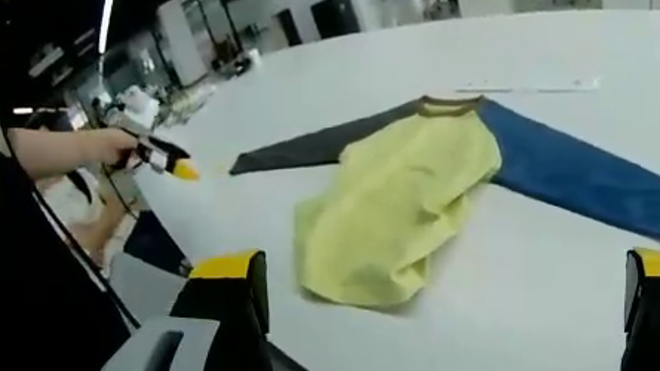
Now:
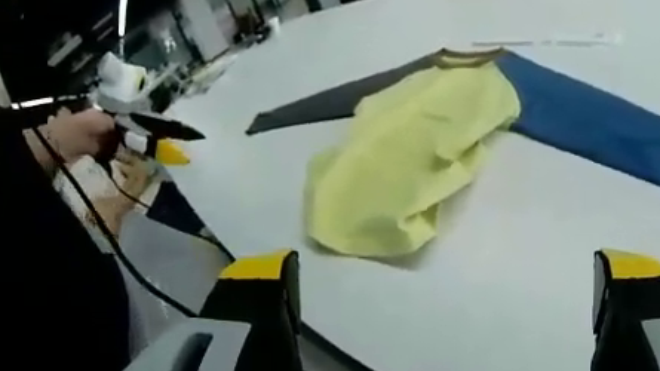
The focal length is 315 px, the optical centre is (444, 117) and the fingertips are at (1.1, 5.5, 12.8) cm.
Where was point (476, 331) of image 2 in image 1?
out of view
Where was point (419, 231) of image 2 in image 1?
[410, 282]
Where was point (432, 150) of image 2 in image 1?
[418, 202]
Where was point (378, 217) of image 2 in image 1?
[370, 267]
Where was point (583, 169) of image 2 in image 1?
[563, 220]
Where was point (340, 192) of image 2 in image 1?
[330, 242]
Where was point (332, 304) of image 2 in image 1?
[328, 348]
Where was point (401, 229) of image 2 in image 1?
[393, 281]
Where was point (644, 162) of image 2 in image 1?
[620, 210]
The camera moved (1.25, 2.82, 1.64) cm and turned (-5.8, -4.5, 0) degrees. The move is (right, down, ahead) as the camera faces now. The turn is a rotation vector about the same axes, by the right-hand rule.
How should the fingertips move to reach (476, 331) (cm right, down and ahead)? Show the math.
Same point in image 1: out of view, so can't triangulate
Depth ~ 20.7 cm
Right of the camera ~ 2.6 cm
Down from the camera ~ 17.0 cm
From the fingertips = (right, down, depth) - fingertips = (2.6, 17.0, 20.7) - (1.1, 5.5, 12.8) = (1.5, 11.5, 7.9) cm
Between the fingers? no
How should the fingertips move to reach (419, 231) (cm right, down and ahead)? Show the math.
Same point in image 1: (410, 282)
Lens distortion: too large to triangulate
Depth ~ 28.4 cm
Right of the camera ~ -2.3 cm
Down from the camera ~ 10.9 cm
From the fingertips = (right, down, depth) - fingertips = (-2.3, 10.9, 28.4) - (1.1, 5.5, 12.8) = (-3.4, 5.4, 15.6) cm
Between the fingers? no
